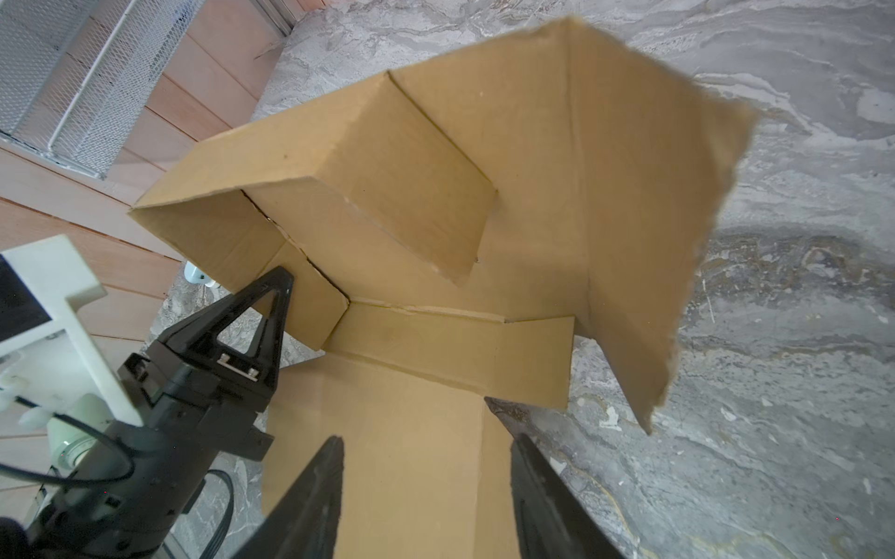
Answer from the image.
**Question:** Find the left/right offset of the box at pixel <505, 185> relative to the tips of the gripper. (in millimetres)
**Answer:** 27 millimetres to the right

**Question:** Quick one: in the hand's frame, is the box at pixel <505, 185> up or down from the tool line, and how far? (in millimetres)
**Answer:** 65 millimetres up

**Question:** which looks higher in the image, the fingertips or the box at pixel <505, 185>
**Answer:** the box at pixel <505, 185>

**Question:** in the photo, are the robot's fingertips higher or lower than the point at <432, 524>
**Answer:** higher

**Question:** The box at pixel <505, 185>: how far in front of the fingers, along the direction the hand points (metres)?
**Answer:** 0.054 metres

